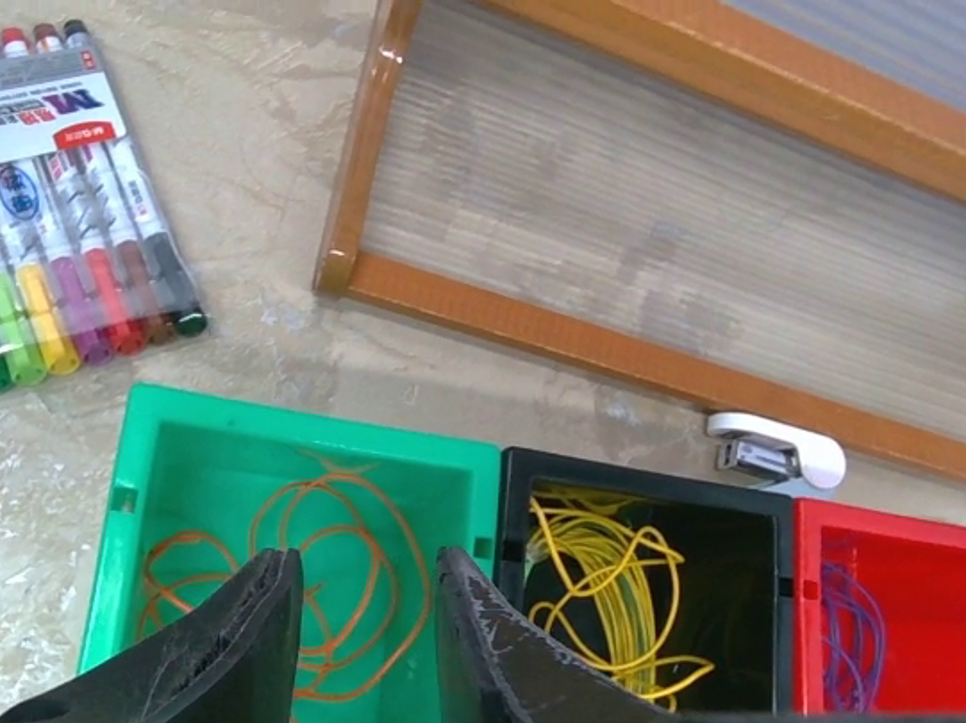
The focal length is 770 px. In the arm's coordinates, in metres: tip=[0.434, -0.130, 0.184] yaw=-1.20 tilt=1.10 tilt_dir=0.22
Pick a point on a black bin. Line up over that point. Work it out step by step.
Black bin: at (724, 522)
Spot straight below the gripper: (260, 599)
Gap right in the picture ≈ 0.164 m
Gap up in the picture ≈ 0.028 m
Picture right, in the arm's axes = (cos(yaw), sin(yaw)) = (cos(-1.20), sin(-1.20)) = (0.362, -0.932)
Picture up, in the arm's axes = (-sin(yaw), cos(yaw)) = (0.932, 0.362)
Move = gap right · picture right + gap up · picture up = 0.164 · (0.362, -0.932) + 0.028 · (0.932, 0.362) = (0.085, -0.143) m
New position = tip + move = (0.434, -0.130) + (0.085, -0.143) = (0.519, -0.273) m
Length of the move = √(0.085² + (-0.143)²) = 0.166 m
Lined up already (within 0.02 m)? 0.166 ≥ 0.02, so no
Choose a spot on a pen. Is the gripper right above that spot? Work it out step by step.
Pen: at (170, 275)
Spot straight below the gripper: (260, 599)
Gap right in the picture ≈ -0.045 m
Gap up in the picture ≈ 0.123 m
Picture right, in the arm's axes = (cos(yaw), sin(yaw)) = (cos(-1.20), sin(-1.20)) = (0.362, -0.932)
Picture up, in the arm's axes = (-sin(yaw), cos(yaw)) = (0.932, 0.362)
Move = gap right · picture right + gap up · picture up = -0.045 · (0.362, -0.932) + 0.123 · (0.932, 0.362) = (0.098, 0.086) m
New position = tip + move = (0.434, -0.130) + (0.098, 0.086) = (0.532, -0.044) m
Length of the move = √(0.098² + 0.086²) = 0.130 m
Lined up (within 0.02 m)? 0.130 ≥ 0.02, so no
